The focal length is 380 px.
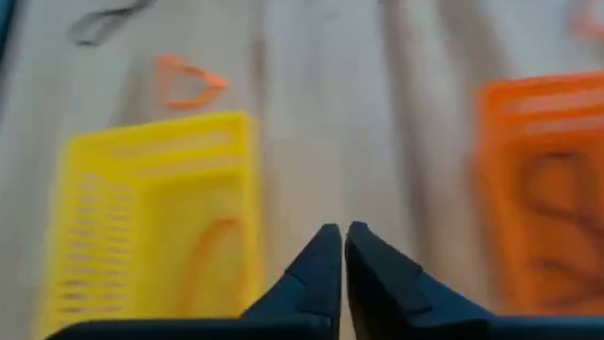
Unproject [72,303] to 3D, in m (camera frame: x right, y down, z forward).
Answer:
(-0.121, 0.071, 0.199)

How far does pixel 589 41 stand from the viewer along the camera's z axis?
25.8 cm

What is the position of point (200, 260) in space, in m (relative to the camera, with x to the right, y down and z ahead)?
(-0.064, 0.057, 0.238)

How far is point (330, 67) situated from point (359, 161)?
0.254 ft

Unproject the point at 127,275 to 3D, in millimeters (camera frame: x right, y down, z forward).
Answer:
(-111, 67, 240)

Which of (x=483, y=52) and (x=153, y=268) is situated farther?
(x=483, y=52)

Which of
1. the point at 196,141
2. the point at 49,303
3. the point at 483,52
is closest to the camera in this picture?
the point at 49,303

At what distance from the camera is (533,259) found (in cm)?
21.4

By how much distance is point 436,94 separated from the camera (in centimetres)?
26.1

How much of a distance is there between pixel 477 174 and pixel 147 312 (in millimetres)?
224

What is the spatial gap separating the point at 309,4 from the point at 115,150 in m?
0.18

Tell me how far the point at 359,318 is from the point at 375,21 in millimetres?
257

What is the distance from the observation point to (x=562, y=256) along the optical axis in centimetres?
21.2

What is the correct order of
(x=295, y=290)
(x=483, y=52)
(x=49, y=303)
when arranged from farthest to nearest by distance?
1. (x=483, y=52)
2. (x=49, y=303)
3. (x=295, y=290)

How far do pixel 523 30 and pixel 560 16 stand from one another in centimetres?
2.9

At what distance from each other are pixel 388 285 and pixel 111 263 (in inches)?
8.55

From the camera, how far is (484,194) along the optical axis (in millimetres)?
232

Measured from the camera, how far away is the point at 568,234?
21.6 cm

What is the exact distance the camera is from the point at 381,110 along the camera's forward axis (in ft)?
0.86

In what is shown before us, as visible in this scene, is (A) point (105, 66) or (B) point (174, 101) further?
(A) point (105, 66)

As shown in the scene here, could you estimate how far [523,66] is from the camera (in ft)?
0.85

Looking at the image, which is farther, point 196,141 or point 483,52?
point 483,52

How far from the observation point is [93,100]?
0.30 meters
